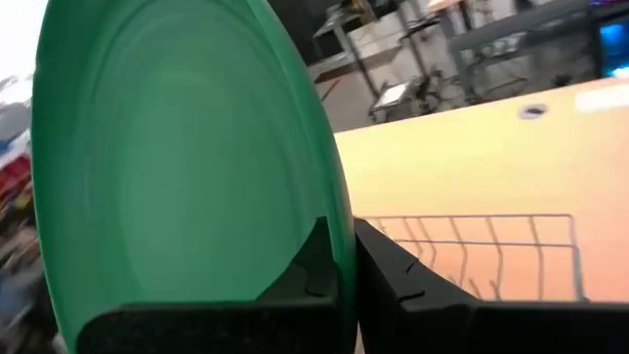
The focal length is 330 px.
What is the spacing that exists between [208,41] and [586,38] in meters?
2.40

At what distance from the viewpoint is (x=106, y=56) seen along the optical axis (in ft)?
0.61

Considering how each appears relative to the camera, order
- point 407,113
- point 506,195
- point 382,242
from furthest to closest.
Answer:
point 407,113, point 506,195, point 382,242

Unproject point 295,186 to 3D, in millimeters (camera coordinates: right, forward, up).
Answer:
(-7, 131, -4)

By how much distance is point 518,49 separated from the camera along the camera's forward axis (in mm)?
2234

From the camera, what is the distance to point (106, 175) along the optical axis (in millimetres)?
204

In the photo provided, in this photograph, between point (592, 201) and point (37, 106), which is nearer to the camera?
point (37, 106)

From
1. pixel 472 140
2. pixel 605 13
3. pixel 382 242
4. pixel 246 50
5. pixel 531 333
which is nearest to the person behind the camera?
pixel 531 333

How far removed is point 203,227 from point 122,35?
0.11 metres

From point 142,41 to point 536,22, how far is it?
2.54m

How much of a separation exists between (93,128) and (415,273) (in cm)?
21.2

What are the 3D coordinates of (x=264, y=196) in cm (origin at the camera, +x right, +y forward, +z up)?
(-2.1, 14.4, -0.8)

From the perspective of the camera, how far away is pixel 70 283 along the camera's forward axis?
7.77 inches

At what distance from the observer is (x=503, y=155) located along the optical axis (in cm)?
90.0

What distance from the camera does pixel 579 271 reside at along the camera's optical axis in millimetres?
569

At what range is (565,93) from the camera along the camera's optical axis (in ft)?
3.12

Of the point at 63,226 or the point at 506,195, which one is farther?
the point at 506,195

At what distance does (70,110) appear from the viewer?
0.20 metres

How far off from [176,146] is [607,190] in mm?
829

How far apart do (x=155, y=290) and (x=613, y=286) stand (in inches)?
26.83

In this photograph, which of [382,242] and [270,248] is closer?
[382,242]

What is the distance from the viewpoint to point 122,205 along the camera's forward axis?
200 mm

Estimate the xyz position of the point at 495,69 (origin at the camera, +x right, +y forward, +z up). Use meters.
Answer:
(1.334, 2.427, 0.794)
